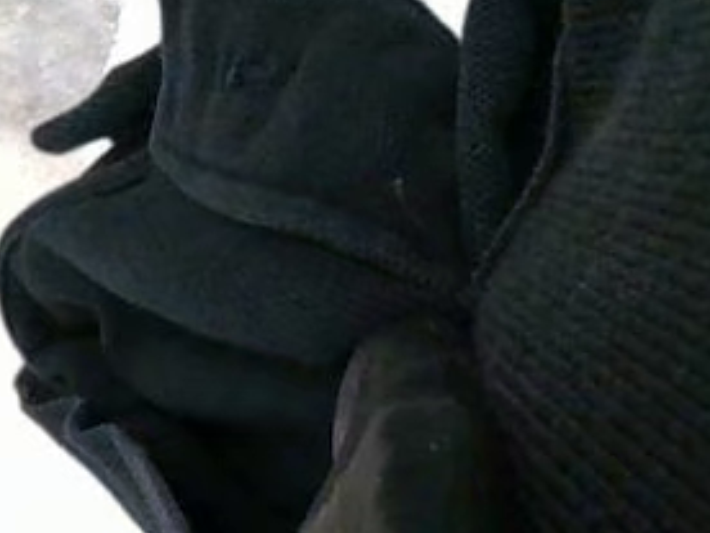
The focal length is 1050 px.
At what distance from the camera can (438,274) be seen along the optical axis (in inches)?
4.10

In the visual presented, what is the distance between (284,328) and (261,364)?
0.033ft

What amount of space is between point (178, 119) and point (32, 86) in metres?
0.529

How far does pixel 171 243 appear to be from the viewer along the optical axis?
0.130 m

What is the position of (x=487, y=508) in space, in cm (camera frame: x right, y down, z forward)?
(0.8, 1.5, 6.3)

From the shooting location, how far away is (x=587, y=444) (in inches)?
2.46

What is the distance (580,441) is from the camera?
0.207 ft

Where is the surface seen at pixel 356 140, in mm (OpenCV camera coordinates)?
(0, -14, 117)

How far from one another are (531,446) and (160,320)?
0.253 ft

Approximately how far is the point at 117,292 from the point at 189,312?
0.057 ft

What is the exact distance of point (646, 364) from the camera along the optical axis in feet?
0.198

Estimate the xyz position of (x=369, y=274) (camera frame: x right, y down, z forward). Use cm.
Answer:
(0.1, 0.1, 10.9)

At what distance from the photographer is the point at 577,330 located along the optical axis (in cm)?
6.7

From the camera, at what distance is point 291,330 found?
115mm

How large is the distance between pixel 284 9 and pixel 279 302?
39 mm

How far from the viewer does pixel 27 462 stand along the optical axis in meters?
0.615

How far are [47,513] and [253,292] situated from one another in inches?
21.41

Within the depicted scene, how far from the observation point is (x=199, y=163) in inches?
5.11
